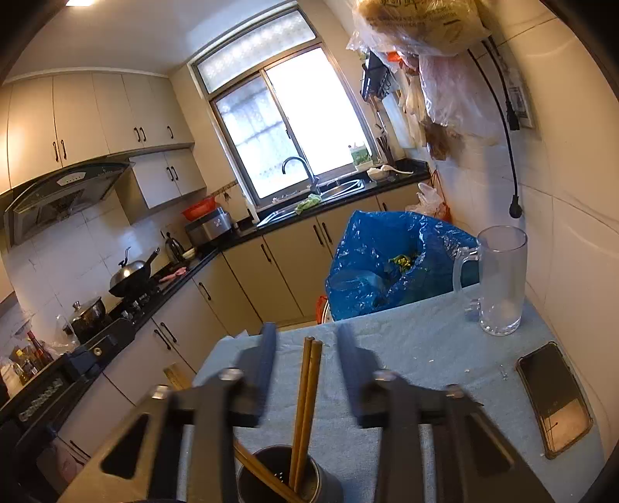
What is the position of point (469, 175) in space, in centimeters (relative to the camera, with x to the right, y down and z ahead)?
(55.3, -31.1, 61.4)

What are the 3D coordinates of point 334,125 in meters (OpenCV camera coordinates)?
(0.234, -1.135, 1.643)

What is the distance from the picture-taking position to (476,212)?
67.0 centimetres

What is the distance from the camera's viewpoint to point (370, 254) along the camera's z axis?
0.683 metres

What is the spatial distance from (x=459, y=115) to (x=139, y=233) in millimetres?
1998

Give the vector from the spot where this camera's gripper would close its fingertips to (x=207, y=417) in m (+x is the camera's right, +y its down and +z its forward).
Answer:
(-0.031, 0.009, -0.072)

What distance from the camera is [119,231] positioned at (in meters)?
1.330

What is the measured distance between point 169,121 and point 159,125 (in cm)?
15.1

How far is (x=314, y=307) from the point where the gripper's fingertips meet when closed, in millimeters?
1563

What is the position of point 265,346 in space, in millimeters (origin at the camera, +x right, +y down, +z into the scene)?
(-17, 33, 95)

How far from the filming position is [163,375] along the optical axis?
0.916 metres

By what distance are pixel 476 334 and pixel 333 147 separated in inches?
70.61

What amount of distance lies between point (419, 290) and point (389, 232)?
24.4 cm

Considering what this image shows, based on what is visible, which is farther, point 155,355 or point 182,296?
point 182,296

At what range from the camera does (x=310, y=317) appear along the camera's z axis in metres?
1.730

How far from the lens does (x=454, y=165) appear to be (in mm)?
716

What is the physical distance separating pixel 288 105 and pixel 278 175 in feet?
2.086

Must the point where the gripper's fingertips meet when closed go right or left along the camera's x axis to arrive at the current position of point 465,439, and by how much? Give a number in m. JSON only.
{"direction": "right", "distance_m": 0.046}

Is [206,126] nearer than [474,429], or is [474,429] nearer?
[474,429]

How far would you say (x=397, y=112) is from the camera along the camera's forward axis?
1106mm

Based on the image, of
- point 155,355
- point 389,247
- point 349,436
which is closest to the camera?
point 349,436

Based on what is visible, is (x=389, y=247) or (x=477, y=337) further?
(x=389, y=247)

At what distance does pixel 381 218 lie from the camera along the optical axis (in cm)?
65.8

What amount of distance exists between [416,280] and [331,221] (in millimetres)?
927

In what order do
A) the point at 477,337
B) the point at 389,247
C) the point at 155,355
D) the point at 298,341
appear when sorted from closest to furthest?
1. the point at 477,337
2. the point at 298,341
3. the point at 389,247
4. the point at 155,355

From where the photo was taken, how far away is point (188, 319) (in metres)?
1.190

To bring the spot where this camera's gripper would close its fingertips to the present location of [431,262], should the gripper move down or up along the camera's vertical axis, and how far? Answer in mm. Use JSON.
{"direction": "up", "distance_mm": 48}
